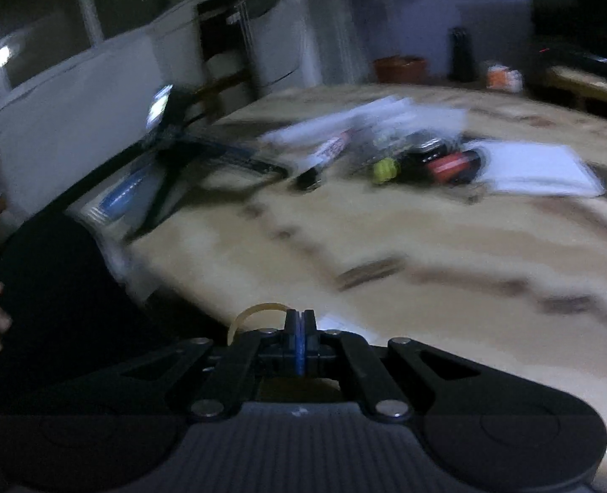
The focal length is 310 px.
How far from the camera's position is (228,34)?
4.736 feet

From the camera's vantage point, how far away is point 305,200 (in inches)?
13.81

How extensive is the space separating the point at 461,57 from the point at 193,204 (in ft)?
4.203

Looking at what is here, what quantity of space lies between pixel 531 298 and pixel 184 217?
388 mm

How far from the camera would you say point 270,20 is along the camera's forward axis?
119.4cm

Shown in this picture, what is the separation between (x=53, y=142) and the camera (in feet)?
5.454

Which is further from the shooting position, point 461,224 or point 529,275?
point 461,224

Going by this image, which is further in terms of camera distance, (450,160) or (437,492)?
(450,160)

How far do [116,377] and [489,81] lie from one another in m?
1.507

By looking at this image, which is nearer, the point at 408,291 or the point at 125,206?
the point at 408,291

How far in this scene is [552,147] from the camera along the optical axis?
0.322 m

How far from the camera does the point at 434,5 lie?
1.104 m

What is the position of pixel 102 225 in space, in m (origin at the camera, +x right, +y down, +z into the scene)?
(-0.325, -0.032, 0.435)

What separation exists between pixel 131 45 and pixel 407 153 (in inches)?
102.30

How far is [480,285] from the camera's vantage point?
212mm

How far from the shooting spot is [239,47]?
1.132 meters

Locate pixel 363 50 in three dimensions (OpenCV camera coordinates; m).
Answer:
(0.287, -0.928, 1.271)
